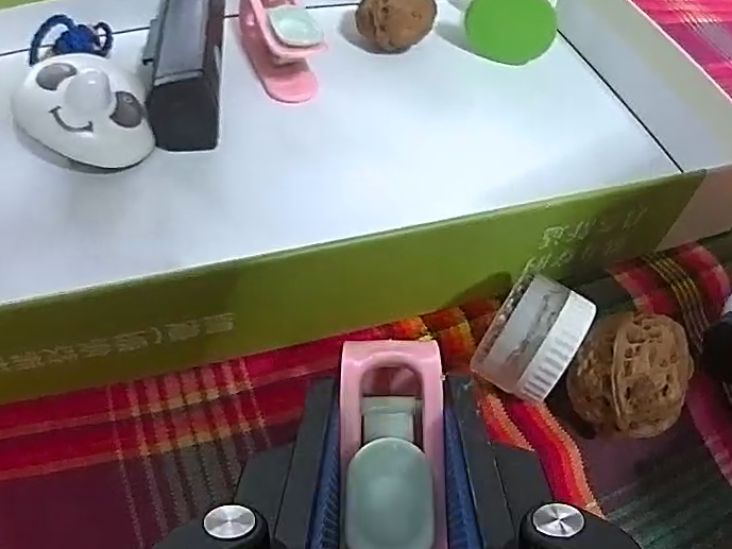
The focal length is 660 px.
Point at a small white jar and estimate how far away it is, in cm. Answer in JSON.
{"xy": [539, 336], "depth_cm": 13.0}
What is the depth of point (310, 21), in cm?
19.9
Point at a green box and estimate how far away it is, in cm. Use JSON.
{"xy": [220, 314], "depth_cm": 12.6}
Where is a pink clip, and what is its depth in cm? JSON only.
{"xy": [390, 463], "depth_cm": 9.8}
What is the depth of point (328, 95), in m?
0.209
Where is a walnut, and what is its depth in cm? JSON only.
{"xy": [631, 373], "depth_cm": 12.8}
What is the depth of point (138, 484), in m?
0.121
